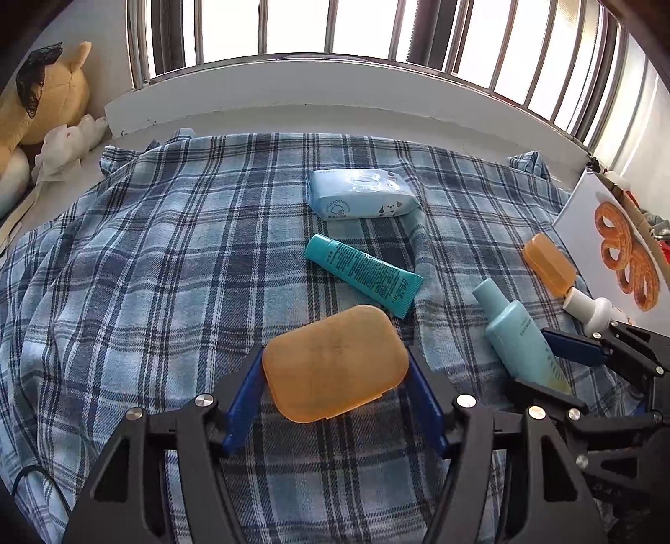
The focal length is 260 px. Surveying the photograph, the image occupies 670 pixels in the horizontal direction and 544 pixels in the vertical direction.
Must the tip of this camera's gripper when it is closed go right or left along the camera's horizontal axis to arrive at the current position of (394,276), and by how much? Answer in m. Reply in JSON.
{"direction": "right", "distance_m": 0.035}

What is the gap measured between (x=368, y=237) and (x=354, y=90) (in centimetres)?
34.5

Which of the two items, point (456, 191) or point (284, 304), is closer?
point (284, 304)

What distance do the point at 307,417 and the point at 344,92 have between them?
1.522 feet

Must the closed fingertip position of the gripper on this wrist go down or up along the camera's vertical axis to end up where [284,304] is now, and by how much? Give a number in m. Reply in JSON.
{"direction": "up", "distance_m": 0.023}

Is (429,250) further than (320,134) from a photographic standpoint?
No

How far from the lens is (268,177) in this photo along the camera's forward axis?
21.6 centimetres

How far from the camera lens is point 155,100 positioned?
293 millimetres

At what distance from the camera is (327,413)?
0.295ft

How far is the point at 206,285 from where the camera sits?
144 mm

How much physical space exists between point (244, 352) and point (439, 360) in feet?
0.335

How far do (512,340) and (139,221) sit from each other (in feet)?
0.942

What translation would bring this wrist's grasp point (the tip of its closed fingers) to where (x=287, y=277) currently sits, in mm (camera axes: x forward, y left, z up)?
(22, 28, 38)

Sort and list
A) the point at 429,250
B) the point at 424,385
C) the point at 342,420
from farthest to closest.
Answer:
the point at 429,250, the point at 342,420, the point at 424,385

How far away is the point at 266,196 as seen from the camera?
0.199m

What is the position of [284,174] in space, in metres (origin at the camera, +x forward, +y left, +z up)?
(0.219, 0.046, 0.099)

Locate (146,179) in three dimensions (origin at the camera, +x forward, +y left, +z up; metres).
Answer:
(0.197, 0.194, 0.106)

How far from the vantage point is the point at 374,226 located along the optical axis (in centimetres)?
18.8

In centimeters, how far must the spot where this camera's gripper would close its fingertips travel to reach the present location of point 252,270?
7.1

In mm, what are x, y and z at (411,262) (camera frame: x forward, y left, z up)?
(171, -53, 14)

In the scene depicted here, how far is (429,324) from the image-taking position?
13.7 centimetres

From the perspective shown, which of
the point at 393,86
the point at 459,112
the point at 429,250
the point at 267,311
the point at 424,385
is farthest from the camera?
the point at 459,112

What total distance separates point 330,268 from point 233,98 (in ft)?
1.317

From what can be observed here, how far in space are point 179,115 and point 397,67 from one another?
40.3cm

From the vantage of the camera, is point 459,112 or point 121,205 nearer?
point 121,205

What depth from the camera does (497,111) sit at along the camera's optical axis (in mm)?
367

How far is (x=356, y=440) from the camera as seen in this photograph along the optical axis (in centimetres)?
10.4
